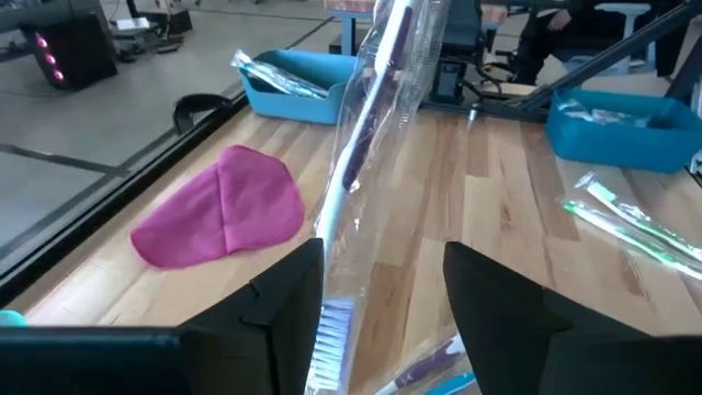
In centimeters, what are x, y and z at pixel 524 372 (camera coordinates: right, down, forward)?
(3.2, 3.2, 6.6)

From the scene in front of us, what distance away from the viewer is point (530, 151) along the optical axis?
0.555 m

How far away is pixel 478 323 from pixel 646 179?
0.570 m

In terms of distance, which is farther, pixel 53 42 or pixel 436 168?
pixel 53 42

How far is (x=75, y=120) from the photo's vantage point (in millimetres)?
2635

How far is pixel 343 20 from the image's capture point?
1667 millimetres

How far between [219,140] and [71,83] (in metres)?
3.444

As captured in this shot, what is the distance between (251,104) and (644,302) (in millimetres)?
605

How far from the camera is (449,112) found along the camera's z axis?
66.3 cm

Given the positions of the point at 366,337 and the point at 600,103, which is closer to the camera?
the point at 366,337

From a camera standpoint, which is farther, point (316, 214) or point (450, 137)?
point (450, 137)

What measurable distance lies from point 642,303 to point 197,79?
361.8 centimetres

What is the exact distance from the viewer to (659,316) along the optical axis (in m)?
0.324

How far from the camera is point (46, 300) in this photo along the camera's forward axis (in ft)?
1.087

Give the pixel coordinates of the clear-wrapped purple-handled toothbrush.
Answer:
(368, 131)

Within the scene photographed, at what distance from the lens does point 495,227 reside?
41.8 centimetres

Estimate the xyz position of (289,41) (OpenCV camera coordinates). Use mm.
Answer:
(-738, -1831, 4067)

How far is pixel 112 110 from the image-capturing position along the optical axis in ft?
9.116
